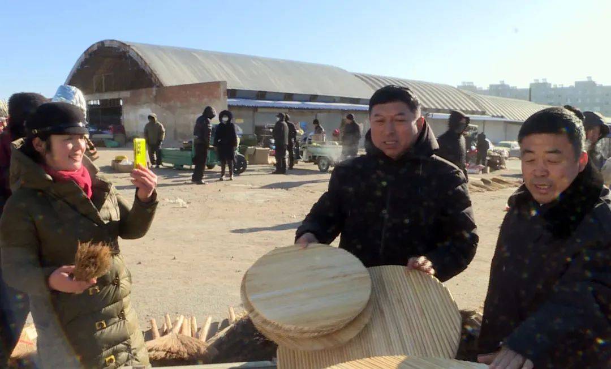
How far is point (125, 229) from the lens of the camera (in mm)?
2275

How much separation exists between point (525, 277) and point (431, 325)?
1.31ft

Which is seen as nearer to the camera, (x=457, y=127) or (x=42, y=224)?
(x=42, y=224)

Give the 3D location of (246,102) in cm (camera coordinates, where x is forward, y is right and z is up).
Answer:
(2953, -366, 509)

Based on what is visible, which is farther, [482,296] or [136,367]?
[482,296]

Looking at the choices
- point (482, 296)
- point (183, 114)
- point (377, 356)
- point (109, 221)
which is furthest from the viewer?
point (183, 114)

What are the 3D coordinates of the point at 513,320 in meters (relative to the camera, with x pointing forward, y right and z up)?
(1.75, 0.76, -0.50)

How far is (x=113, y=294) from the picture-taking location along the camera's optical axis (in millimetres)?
2145

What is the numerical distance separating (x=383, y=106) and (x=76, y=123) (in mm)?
1359

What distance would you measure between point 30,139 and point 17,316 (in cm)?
121

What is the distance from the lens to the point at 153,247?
6.59 m

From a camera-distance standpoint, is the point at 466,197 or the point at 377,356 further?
the point at 466,197

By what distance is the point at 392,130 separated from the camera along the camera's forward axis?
2225 mm

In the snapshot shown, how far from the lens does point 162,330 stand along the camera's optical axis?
3.88 meters

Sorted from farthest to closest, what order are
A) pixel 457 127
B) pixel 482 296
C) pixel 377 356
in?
pixel 457 127 → pixel 482 296 → pixel 377 356

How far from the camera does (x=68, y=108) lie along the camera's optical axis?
2.03 m

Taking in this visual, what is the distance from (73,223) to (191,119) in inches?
954

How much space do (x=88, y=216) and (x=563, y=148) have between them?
191 centimetres

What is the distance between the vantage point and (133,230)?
227 centimetres

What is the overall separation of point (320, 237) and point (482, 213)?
8.11 meters

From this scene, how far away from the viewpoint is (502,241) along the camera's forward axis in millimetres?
1873

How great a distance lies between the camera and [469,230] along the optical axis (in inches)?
87.8

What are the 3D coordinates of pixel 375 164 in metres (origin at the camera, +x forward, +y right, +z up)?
(2.34, 0.34, 0.10)
